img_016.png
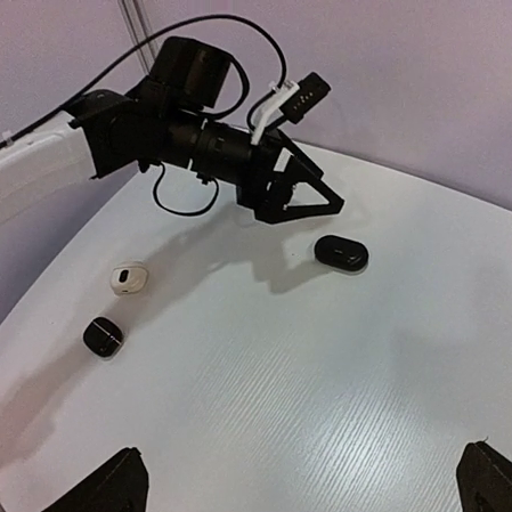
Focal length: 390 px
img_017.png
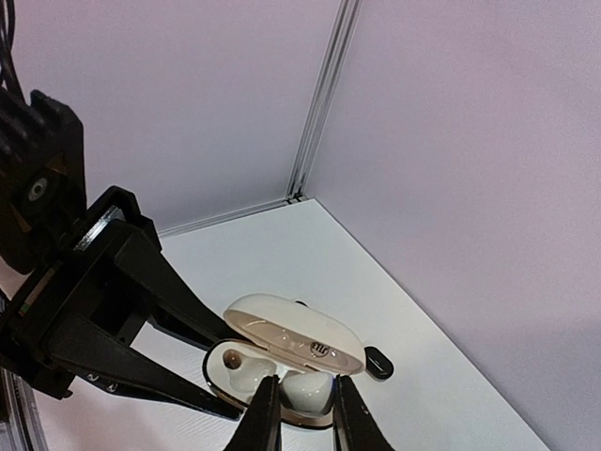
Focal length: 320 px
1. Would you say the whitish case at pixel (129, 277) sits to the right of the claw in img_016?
no
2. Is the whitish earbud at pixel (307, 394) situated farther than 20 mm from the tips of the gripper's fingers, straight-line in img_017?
no
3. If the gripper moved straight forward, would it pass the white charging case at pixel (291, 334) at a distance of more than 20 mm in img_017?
no
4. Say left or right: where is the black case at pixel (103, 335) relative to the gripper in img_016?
left
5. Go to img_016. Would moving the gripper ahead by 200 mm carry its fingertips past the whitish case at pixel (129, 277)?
no
